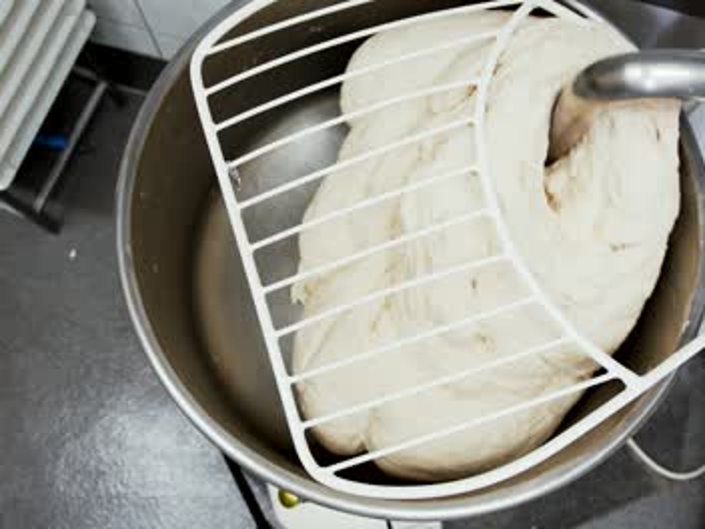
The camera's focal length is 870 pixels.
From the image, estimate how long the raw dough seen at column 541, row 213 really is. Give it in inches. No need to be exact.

It measures roughly 18 inches.

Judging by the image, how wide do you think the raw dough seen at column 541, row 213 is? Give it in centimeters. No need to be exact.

31 centimeters wide.

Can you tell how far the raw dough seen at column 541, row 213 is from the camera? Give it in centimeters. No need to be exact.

It's roughly 79 centimeters from the lens.

